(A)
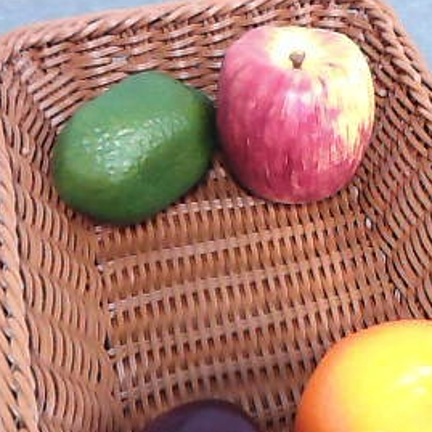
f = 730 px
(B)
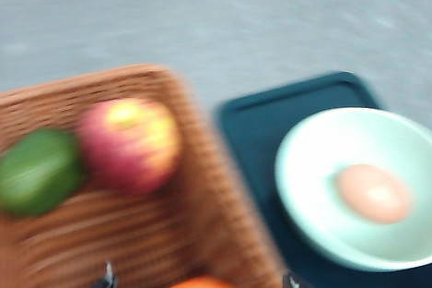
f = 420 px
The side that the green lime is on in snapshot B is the left.
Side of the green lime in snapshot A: left.
